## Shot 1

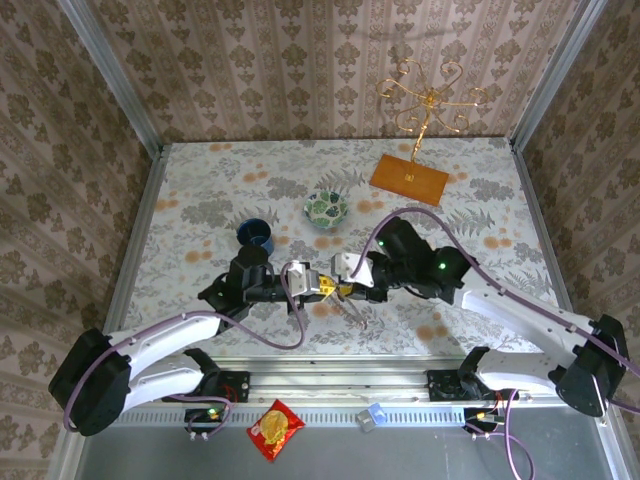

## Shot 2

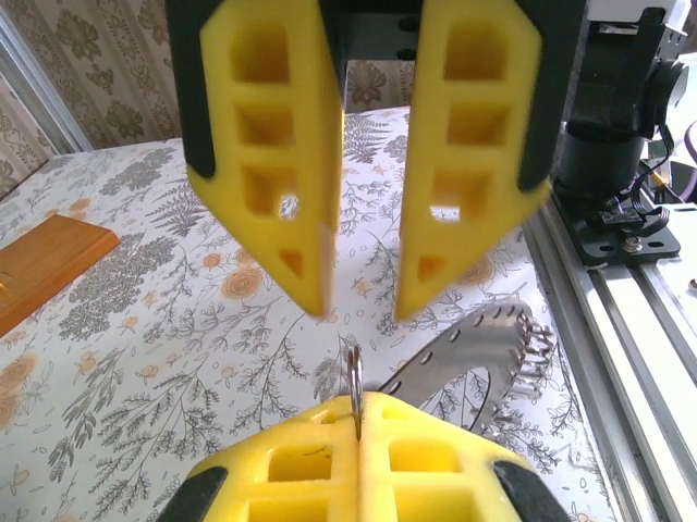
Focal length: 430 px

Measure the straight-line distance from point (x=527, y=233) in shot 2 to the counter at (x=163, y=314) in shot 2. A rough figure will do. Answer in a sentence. Measured in 3D, the distance from point (x=527, y=233) in shot 2 to the counter at (x=163, y=314) in shot 2 is 332mm.
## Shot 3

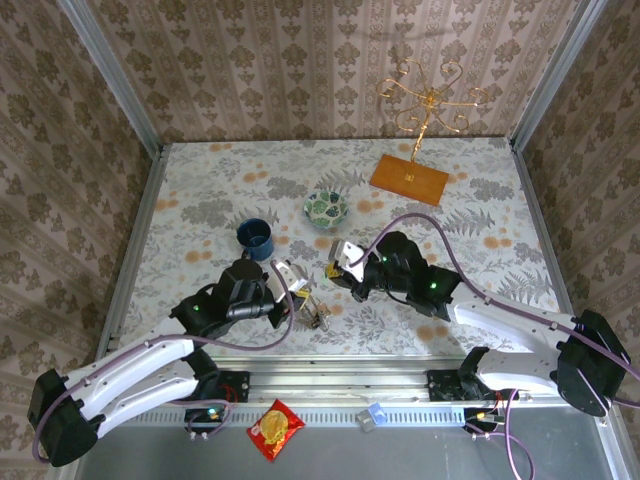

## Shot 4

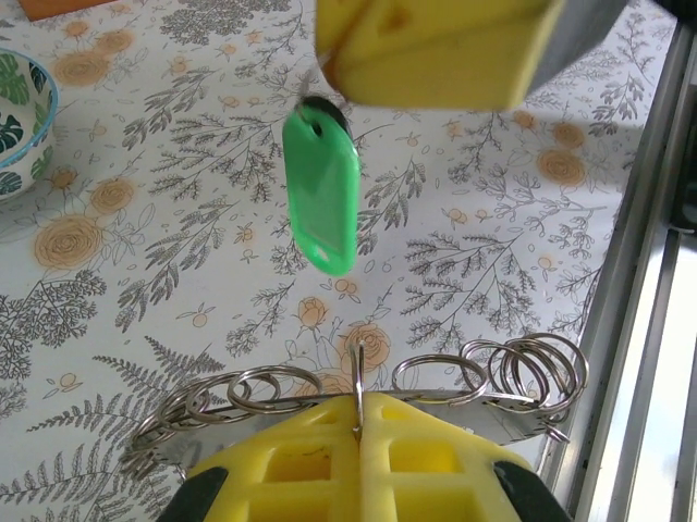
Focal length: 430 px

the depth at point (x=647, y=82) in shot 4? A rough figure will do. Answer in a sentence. From the lens, point (x=647, y=82) in shot 4 is about 404mm away.
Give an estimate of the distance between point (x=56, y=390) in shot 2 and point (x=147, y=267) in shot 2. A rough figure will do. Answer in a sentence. The straight-line distance between point (x=56, y=390) in shot 2 and point (x=147, y=267) in shot 2 is 141mm.
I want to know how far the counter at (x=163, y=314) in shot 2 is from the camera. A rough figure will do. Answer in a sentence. In camera coordinates, the counter at (x=163, y=314) in shot 2 has a depth of 378mm.
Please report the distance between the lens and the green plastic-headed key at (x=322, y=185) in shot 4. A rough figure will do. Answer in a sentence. The scene depth at the green plastic-headed key at (x=322, y=185) in shot 4 is 95mm.
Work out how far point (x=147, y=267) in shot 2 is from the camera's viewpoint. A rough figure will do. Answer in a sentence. Relative to the camera, point (x=147, y=267) in shot 2 sits at a depth of 434mm.
